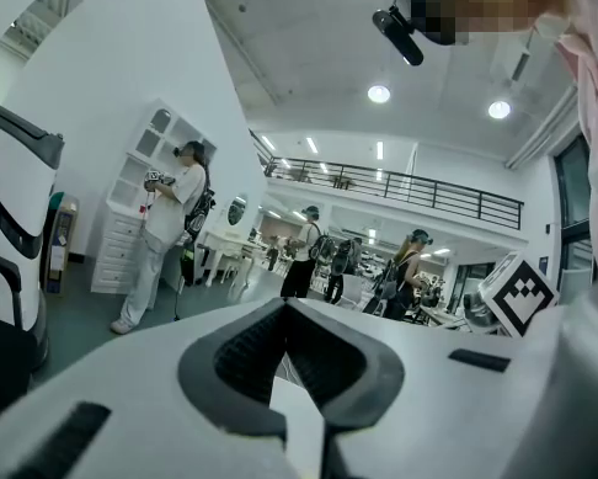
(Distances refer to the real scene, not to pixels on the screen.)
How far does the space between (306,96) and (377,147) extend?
2.99 meters

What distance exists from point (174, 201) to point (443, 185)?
5826 millimetres

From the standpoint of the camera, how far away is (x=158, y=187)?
113.3cm

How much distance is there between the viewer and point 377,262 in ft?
16.07

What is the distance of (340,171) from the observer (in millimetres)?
5336

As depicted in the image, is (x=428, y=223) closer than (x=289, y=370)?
No

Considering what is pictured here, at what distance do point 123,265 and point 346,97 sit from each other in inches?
265.50

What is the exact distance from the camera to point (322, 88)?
473.1 centimetres

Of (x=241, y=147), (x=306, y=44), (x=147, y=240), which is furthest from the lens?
(x=306, y=44)

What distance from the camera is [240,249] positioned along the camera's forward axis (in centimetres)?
292.2

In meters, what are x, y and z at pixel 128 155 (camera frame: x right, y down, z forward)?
(-1.608, -0.733, 1.212)

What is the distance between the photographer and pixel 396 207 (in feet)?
13.45

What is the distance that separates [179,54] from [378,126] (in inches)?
209.52

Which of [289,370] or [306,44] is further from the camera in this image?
[306,44]

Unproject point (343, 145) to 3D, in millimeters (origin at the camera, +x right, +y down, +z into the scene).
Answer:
(1575, -3114, 5692)

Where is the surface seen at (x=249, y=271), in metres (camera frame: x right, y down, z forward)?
(-0.890, 0.594, 3.295)

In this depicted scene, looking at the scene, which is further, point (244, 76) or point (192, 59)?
point (244, 76)

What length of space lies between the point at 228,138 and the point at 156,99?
47.18 inches

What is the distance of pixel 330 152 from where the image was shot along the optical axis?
6030 mm

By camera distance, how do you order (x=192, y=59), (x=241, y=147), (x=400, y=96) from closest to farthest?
(x=192, y=59)
(x=241, y=147)
(x=400, y=96)

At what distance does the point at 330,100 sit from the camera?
5010 millimetres

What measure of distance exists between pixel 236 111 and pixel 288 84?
4163 millimetres

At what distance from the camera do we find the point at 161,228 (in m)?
1.18
